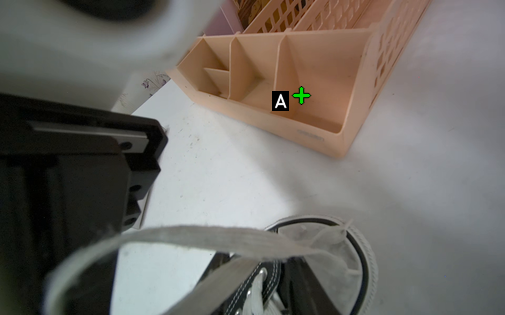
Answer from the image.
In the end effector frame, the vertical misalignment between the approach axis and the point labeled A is 5.1 centimeters up.
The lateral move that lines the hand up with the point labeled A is 6.0 centimeters right.
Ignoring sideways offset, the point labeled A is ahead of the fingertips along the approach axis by 17.8 centimeters.
